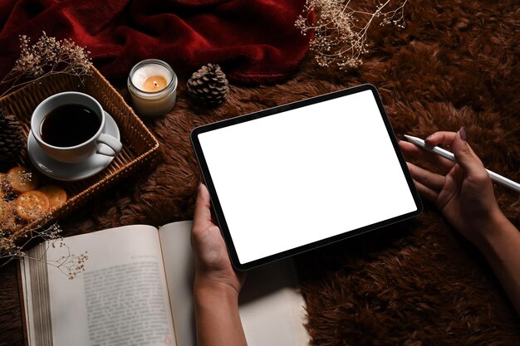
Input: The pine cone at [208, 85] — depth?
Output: About 43.0 inches.
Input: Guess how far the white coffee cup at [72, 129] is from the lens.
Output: About 39.9 inches.
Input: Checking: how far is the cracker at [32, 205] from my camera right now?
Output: About 39.8 inches.
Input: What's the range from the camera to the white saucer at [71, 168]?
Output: About 40.7 inches.
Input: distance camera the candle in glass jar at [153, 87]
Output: About 42.5 inches.
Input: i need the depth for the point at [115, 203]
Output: About 41.7 inches.
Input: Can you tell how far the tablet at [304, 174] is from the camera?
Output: About 40.4 inches.
